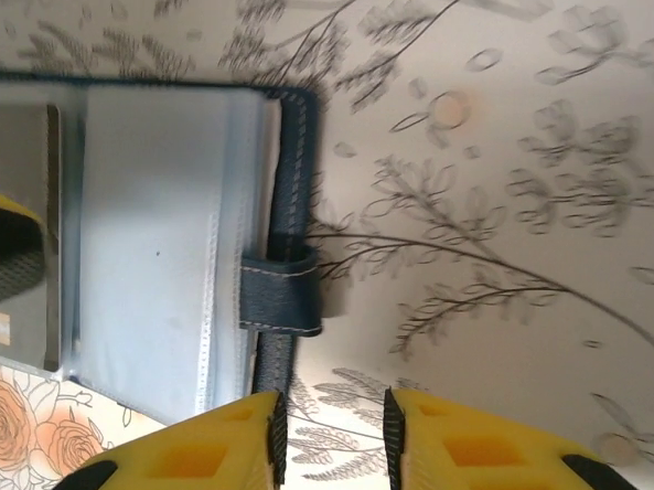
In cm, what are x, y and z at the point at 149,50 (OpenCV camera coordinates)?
(-5.5, -6.0, 13.2)

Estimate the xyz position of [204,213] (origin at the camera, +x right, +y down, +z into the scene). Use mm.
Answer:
(-33, -9, 117)

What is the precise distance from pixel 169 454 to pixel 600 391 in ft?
0.311

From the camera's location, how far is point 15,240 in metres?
0.093

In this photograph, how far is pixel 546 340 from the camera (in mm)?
102

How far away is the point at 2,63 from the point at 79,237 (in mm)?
74

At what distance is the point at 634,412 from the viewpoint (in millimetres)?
97

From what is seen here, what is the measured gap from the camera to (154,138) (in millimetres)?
122

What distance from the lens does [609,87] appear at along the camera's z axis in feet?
0.307

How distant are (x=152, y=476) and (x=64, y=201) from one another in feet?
0.348

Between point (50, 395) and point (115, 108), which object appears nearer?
point (115, 108)

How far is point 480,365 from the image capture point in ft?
0.354

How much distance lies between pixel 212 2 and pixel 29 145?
75mm

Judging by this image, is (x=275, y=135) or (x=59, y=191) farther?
(x=59, y=191)

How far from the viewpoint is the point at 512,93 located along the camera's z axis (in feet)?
0.328

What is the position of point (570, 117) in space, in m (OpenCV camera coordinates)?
(0.055, -0.029, 0.097)

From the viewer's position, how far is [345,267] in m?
0.117

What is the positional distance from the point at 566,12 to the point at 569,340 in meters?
0.075

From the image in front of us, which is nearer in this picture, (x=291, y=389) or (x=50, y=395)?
(x=291, y=389)

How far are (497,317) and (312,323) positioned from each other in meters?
0.047

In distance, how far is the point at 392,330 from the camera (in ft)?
0.376

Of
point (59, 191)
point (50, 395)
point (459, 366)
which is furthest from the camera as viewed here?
point (50, 395)

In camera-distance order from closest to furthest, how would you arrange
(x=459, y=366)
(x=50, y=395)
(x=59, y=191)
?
(x=459, y=366), (x=59, y=191), (x=50, y=395)
